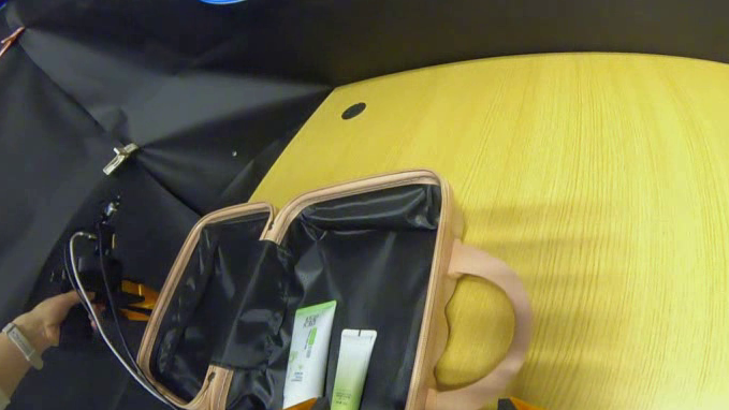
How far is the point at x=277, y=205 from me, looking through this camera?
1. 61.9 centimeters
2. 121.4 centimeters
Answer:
1. 61.9 centimeters
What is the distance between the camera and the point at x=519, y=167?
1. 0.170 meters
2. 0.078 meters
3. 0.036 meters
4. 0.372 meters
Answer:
4. 0.372 meters
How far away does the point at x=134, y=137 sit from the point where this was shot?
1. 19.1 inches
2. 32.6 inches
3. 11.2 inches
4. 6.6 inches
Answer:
2. 32.6 inches
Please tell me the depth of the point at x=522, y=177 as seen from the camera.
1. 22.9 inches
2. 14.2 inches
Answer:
2. 14.2 inches
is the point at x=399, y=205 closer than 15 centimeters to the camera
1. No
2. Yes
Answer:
1. No
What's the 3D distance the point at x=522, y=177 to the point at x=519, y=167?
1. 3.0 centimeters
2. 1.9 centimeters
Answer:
2. 1.9 centimeters
